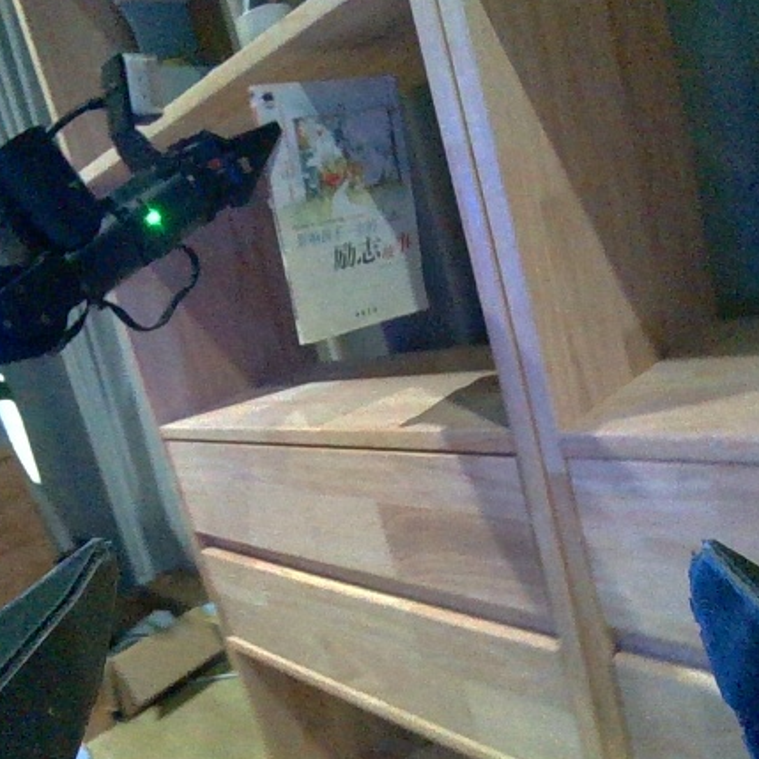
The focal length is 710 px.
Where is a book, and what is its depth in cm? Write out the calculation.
Location: (344, 209)
Endpoints: (321, 82), (369, 325)
Span in the image = √((369 − 321)² + (325 − 82)²) = 248 px
Actual span ≈ 19.7 cm
Depth = focal length × actual span ÷ span in the image = 710 × 19.7 ÷ 248 = 56.4 cm
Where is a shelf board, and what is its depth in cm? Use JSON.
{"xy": [351, 29], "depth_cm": 52.2}
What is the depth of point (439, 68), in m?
0.429
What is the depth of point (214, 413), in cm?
92.4
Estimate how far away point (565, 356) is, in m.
0.477
